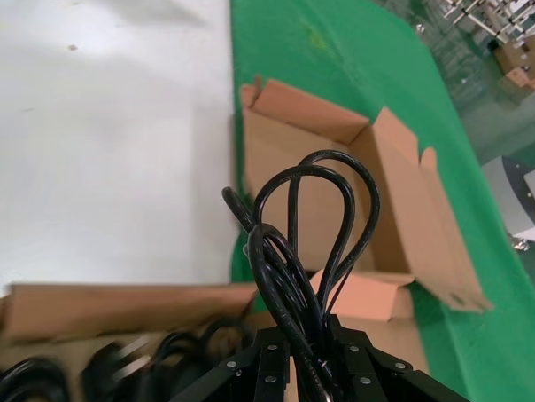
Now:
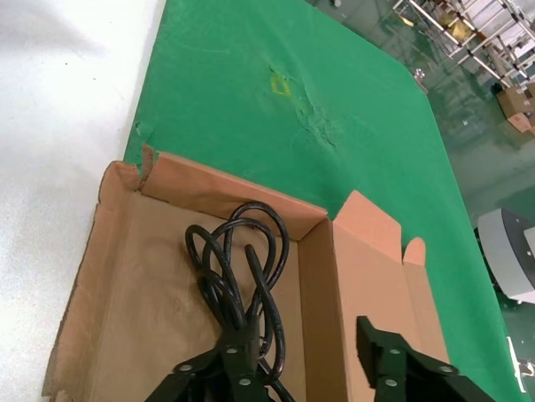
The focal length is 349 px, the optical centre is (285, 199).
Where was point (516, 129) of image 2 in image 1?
[515, 83]
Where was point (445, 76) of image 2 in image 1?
[442, 38]
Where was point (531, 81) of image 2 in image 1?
[527, 34]
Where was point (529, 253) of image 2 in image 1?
[529, 194]
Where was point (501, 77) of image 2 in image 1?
[497, 33]
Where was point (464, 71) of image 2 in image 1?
[460, 30]
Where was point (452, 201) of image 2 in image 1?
[454, 127]
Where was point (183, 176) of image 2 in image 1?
[280, 94]
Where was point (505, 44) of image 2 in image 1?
[499, 0]
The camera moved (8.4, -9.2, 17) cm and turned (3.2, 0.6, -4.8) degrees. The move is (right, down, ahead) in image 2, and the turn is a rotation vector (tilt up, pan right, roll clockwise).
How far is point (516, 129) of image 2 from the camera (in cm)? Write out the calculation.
In image 1: (515, 83)
Lens distortion: small
Without the rotation = (515, 83) rotated by (-3.2, -0.6, 4.8) degrees = (514, 124)
Parallax in y = 124 − 129 = -5 px, too small to triangulate
Depth ≈ 422.2 cm
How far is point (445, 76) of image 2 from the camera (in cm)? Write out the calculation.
In image 1: (442, 38)
Lens distortion: small
Without the rotation = (442, 38) rotated by (-3.2, -0.6, 4.8) degrees = (446, 75)
Parallax in x = 446 − 445 = 1 px, too small to triangulate
Depth ≈ 371.7 cm
